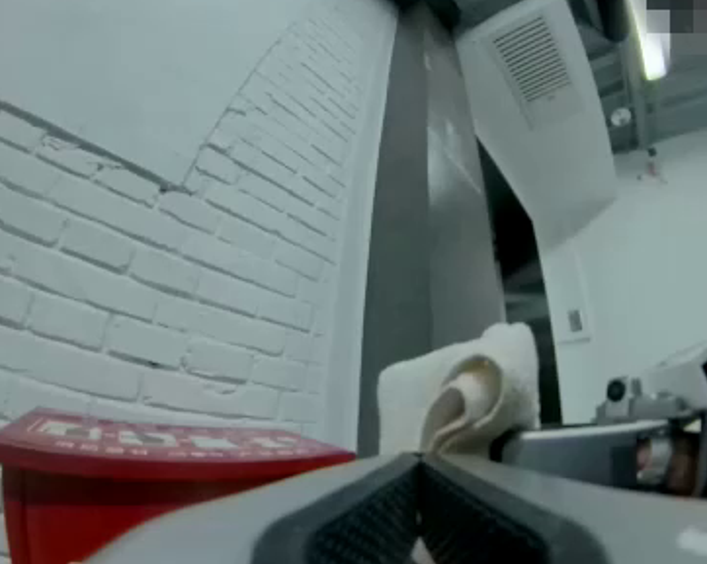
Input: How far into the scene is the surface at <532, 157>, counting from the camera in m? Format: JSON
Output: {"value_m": 2.26}
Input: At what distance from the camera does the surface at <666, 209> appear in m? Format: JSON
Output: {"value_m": 2.00}
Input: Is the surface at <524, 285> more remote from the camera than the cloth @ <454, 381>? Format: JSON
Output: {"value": true}
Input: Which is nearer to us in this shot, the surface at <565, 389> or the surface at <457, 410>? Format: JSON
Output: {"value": "surface at <457, 410>"}
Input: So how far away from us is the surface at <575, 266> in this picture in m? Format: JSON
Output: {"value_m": 2.63}
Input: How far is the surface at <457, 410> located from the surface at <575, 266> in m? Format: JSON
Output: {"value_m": 3.44}
